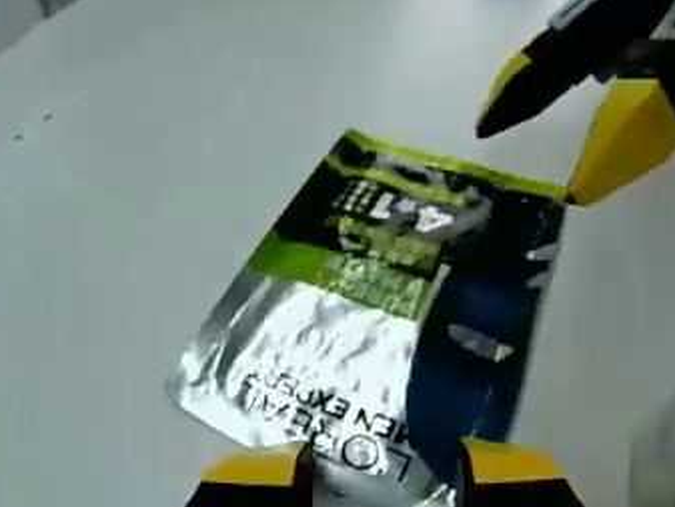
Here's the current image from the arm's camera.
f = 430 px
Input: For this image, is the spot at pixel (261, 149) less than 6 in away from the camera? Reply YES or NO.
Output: NO
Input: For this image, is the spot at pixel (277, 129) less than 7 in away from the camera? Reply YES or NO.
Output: NO
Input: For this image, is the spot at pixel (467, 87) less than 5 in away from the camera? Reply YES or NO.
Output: NO
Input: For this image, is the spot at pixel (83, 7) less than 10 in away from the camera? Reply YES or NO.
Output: NO
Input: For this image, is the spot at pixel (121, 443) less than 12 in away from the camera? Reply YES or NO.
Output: YES
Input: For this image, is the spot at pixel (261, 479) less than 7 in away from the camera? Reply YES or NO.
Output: YES
